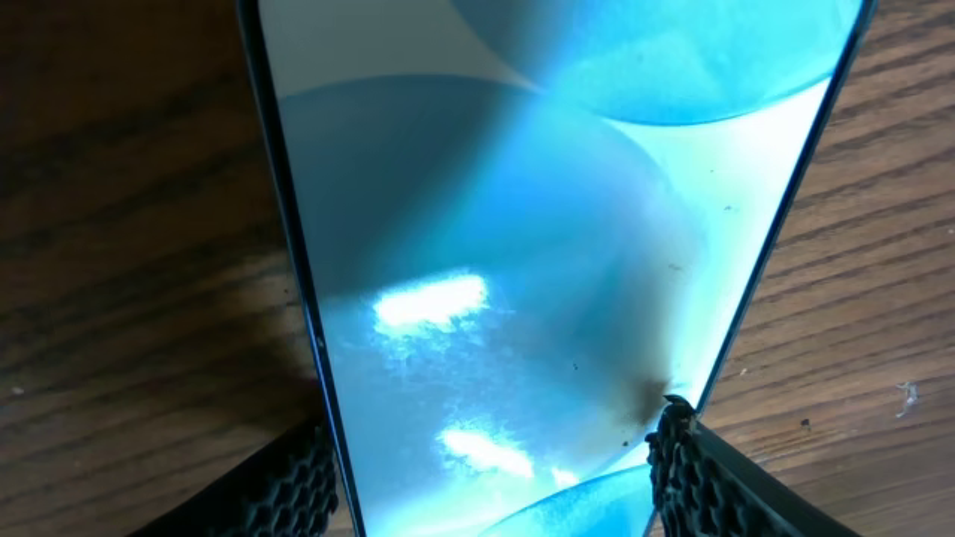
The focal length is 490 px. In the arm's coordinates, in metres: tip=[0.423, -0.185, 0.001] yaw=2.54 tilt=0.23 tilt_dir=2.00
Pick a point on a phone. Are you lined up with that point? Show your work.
Phone: at (542, 151)
Where the gripper would land: (471, 427)
Error right in the picture ≈ 0.010 m
Error up in the picture ≈ 0.056 m
Picture right, in the arm's axes = (cos(yaw), sin(yaw)) = (cos(2.54), sin(2.54)) = (-0.824, 0.566)
Picture up, in the arm's axes = (-sin(yaw), cos(yaw)) = (-0.566, -0.824)
Move = error right * picture right + error up * picture up = 0.010 * (-0.824, 0.566) + 0.056 * (-0.566, -0.824) = (-0.040, -0.040) m
Goal = tip + move = (0.423, -0.185) + (-0.040, -0.040) = (0.383, -0.225) m
Distance to move = sqrt((-0.040)^2 + (-0.040)^2) = 0.057 m
Lined up (within 0.02 m)? 0.057 >= 0.02, so no
